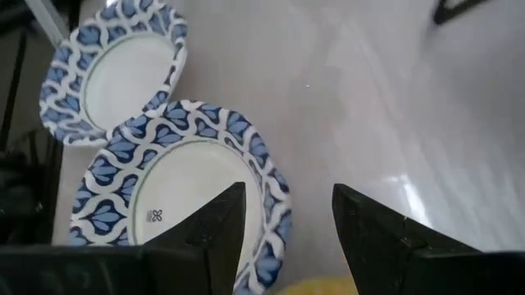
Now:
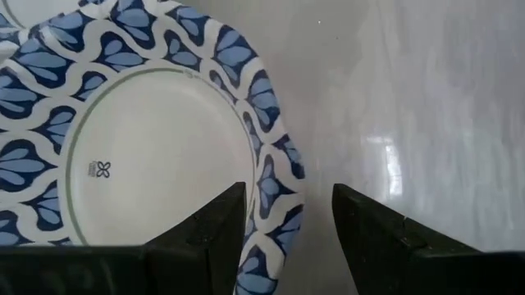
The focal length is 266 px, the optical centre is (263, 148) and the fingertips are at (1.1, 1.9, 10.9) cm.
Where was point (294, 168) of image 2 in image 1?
[281, 186]
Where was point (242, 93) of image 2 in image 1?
[245, 147]
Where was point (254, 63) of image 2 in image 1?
[250, 129]
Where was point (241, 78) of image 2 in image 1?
[243, 139]
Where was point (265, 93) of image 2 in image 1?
[259, 146]
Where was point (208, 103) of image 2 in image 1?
[226, 160]
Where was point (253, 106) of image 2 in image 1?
[253, 154]
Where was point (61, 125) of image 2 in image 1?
[129, 188]
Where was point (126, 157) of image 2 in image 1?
[173, 205]
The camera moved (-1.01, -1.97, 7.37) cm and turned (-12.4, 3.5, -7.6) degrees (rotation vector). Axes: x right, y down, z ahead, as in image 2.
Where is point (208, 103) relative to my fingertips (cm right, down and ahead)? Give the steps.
Match in image 1: (226, 160)
Lens distortion: small
Corrected for the turn = (226, 160) rotated by (12.4, -3.5, 7.6) degrees = (211, 96)
Disparity in y = 96 - 103 = -7 px, too small to triangulate
Depth by eye ≈ 17.0 cm
Right of the camera = (x - centre x) × depth / focal length = (208 - 263) × 17.0 / 266 = -3.5 cm
Down from the camera = (y - centre y) × depth / focal length = (103 - 148) × 17.0 / 266 = -2.9 cm
From the fingertips = (right, down, depth) - fingertips = (-3.5, -2.9, 17.0) - (1.1, 1.9, 10.9) = (-4.6, -4.8, 6.1) cm
Between the fingers? no
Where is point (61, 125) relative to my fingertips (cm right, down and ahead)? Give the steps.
Match in image 1: (129, 188)
Lens distortion: small
Corrected for the turn = (129, 188) rotated by (12.4, -3.5, 7.6) degrees = (108, 111)
Disparity in x = 108 - 61 = 47 px
Pixels from centre = 108 - 263 = -155 px
Depth = (focal length × move right - pixels from centre × move ahead) / disparity = (266 × (-1.01) - (-155) × 7.37) / 47 = (-268.66 - (-1142.35)) / 47 = 873.69 / 47 = 18.6 cm
Right of the camera ≈ -14.3 cm
Down from the camera ≈ -1.6 cm
From the fingertips = (right, down, depth) - fingertips = (-14.3, -1.6, 18.6) - (1.1, 1.9, 10.9) = (-15.4, -3.5, 7.7) cm
Between the fingers? no
